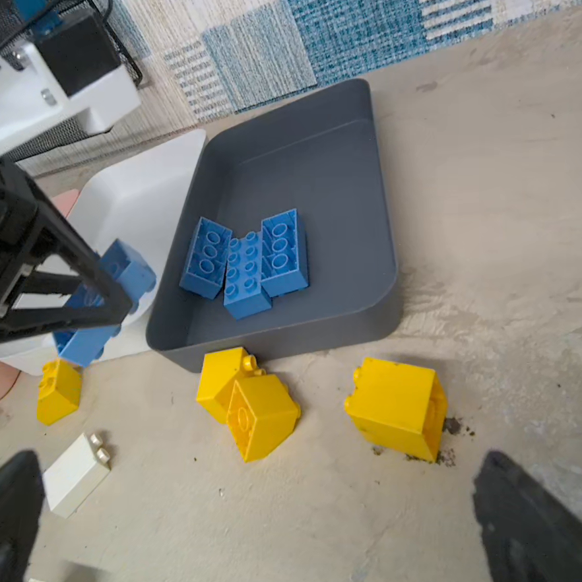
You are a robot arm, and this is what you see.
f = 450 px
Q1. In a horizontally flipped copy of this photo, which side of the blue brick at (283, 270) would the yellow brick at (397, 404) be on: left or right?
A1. left

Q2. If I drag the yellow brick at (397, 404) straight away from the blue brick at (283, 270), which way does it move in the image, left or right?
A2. right

